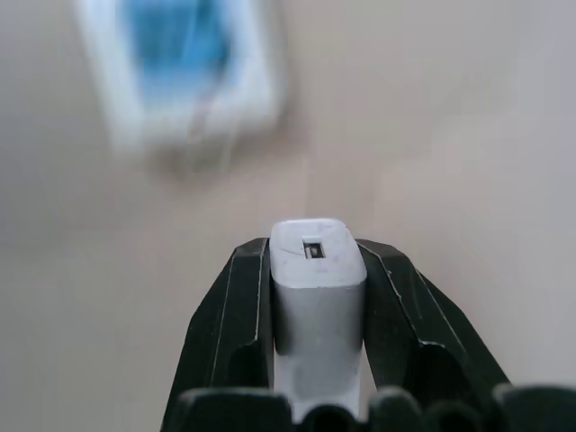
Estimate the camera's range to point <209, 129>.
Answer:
about 13.2 centimeters
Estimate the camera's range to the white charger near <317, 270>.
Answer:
about 7.9 centimeters
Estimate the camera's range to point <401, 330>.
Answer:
about 6.4 centimeters
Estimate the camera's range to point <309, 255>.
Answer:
about 8.4 centimeters
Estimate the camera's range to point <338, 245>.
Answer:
about 8.7 centimeters
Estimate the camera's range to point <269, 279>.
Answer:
about 7.6 centimeters
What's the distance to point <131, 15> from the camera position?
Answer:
about 11.3 centimeters
